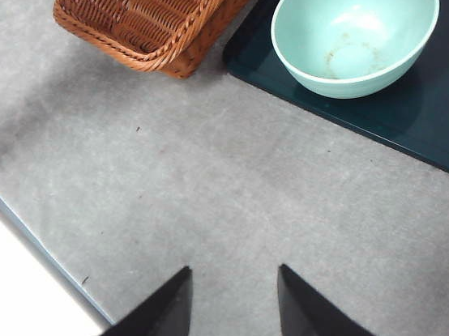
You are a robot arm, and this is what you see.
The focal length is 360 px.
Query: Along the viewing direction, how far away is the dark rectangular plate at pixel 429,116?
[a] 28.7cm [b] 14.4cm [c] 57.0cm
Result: [a] 28.7cm
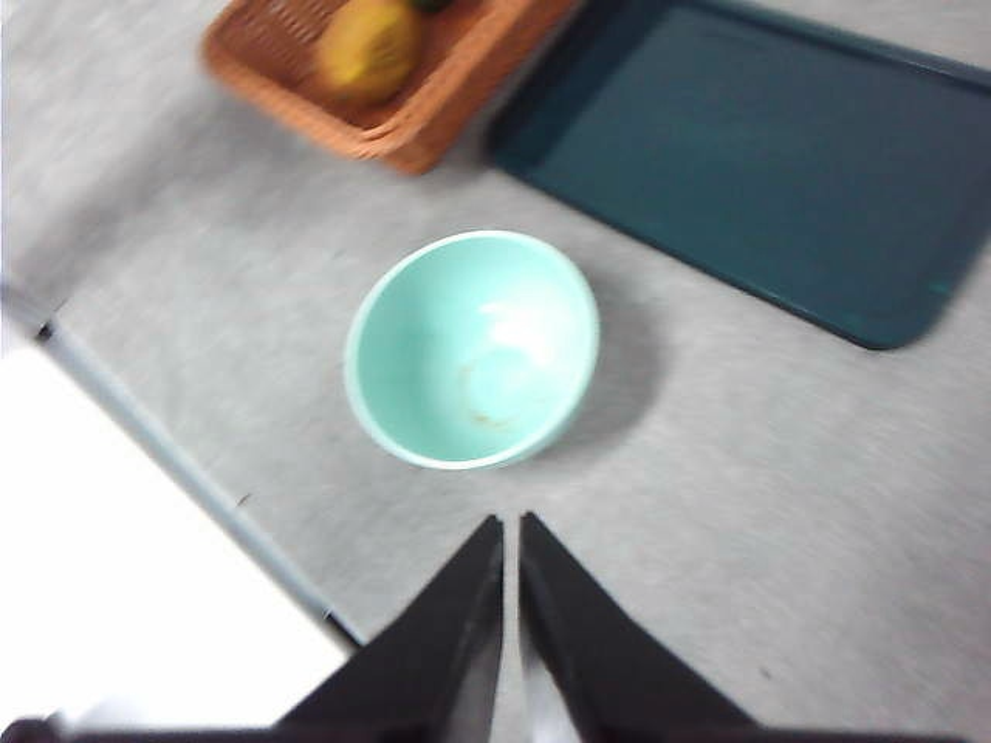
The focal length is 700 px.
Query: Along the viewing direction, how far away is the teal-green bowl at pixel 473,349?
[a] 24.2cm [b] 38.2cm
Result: [b] 38.2cm
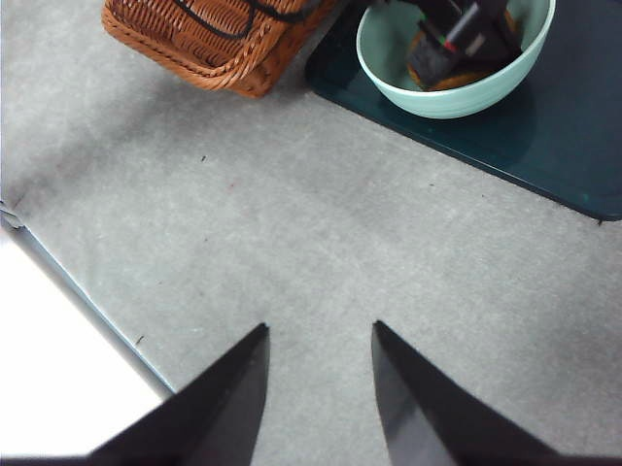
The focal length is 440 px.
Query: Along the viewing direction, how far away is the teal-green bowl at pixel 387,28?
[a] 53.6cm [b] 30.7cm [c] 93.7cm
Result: [b] 30.7cm
